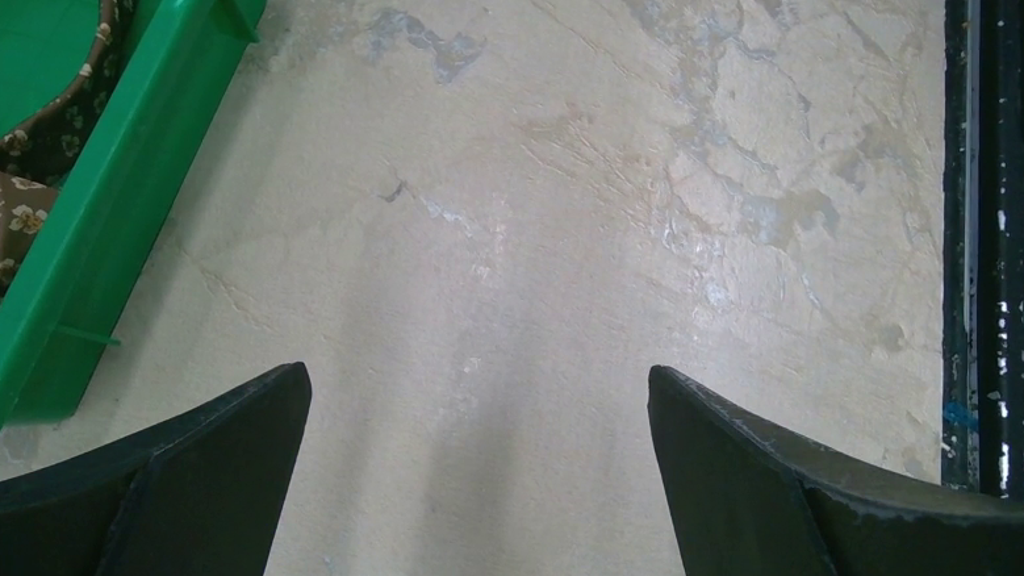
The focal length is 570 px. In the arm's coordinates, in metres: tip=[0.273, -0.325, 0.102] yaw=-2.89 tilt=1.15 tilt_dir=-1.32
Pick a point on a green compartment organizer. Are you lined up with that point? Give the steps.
Green compartment organizer: at (19, 12)
Going straight down, the gripper lands at: (484, 410)
Gap right in the image: about -0.228 m
Gap up in the image: about 0.187 m
Image right, in the arm's axes = (cos(yaw), sin(yaw)) = (cos(-2.89), sin(-2.89)) = (-0.969, -0.249)
Image up, in the arm's axes = (-sin(yaw), cos(yaw)) = (0.249, -0.969)
Move = gap right * image right + gap up * image up = -0.228 * (-0.969, -0.249) + 0.187 * (0.249, -0.969) = (0.267, -0.124) m
Target = tip + move = (0.273, -0.325) + (0.267, -0.124) = (0.540, -0.449) m
Distance to move = sqrt(0.267^2 + (-0.124)^2) = 0.294 m
Lined up (within 0.02 m)? 0.294 >= 0.02, so no
